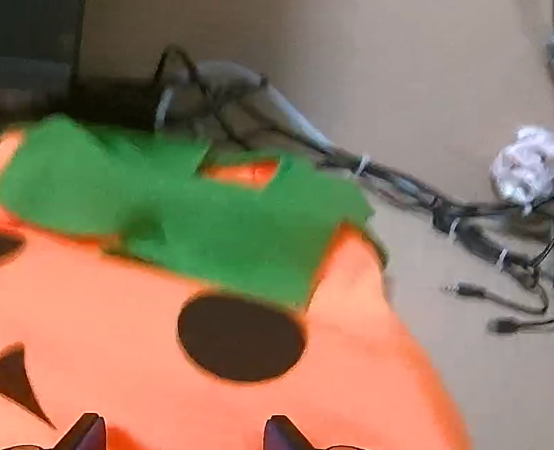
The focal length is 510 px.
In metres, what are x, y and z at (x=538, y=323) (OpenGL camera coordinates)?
(0.176, -0.059, -0.317)

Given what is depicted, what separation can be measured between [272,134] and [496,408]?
0.948ft

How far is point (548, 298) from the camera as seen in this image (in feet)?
1.131

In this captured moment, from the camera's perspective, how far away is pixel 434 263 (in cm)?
35.4

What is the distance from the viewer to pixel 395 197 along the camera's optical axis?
42.0cm

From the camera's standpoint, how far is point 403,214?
0.402m

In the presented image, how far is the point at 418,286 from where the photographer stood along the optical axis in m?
0.328

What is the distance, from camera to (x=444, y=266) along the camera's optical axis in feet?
1.161

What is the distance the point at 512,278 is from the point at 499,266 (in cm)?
1.3

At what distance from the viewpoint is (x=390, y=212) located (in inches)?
15.80

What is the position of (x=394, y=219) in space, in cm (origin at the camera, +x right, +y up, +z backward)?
(8.9, 0.5, -39.2)

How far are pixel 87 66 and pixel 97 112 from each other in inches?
2.39

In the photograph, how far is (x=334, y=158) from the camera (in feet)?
1.431

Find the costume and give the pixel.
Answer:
(106, 363)
